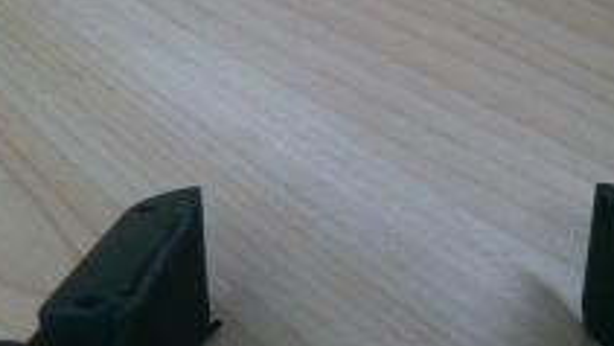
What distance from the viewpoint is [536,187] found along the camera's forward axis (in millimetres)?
121

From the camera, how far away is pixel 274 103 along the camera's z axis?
0.431ft

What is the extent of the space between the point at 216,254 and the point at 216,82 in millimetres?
39

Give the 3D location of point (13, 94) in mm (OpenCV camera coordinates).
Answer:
(-60, -16, 132)

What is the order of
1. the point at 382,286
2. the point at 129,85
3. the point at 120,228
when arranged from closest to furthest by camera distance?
the point at 120,228
the point at 382,286
the point at 129,85

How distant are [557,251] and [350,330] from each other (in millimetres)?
41

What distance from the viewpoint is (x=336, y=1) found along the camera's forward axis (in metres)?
0.146

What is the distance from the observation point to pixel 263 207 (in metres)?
0.120

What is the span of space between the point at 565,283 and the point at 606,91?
4.7 centimetres

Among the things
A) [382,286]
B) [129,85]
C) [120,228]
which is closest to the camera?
[120,228]

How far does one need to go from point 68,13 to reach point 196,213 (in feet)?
0.263

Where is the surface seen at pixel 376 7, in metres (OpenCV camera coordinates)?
(0.016, -0.038, 0.145)

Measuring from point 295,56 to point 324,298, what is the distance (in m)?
0.054

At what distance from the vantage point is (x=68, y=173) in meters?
0.123

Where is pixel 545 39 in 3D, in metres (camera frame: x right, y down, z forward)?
(0.054, -0.030, 0.140)

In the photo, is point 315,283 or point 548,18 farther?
point 548,18

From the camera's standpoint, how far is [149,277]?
0.070 m

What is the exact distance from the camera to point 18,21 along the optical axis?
0.143m

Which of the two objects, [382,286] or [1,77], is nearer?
[382,286]

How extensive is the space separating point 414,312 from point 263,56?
0.064 metres

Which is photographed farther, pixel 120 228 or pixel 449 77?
pixel 449 77

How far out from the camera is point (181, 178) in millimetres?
123

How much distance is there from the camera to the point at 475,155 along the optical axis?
0.411ft
